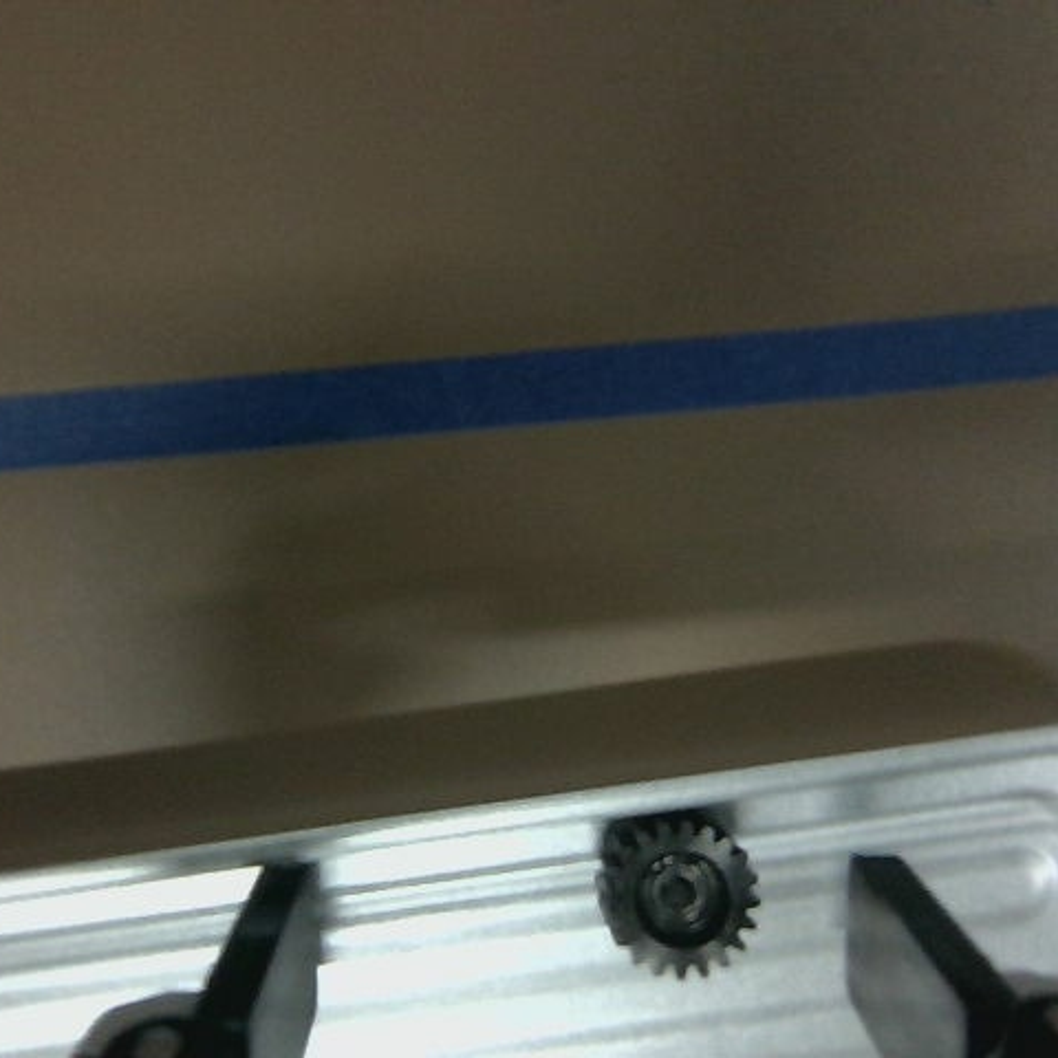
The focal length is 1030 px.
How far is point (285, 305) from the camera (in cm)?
13.9
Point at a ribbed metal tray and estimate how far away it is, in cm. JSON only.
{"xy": [1056, 836], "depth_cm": 15.5}
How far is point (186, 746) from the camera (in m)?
0.147
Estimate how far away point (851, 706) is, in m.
0.151
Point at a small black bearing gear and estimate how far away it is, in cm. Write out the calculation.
Location: (675, 880)
Edges: (669, 814), (687, 971)
Size in the image = sqrt((687 - 669)^2 + (971 - 814)^2) = 158 px
True size: about 2.1 cm
Depth = focal length * true size / size in the image = 1030 * 2.1 / 158 = 13.7 cm
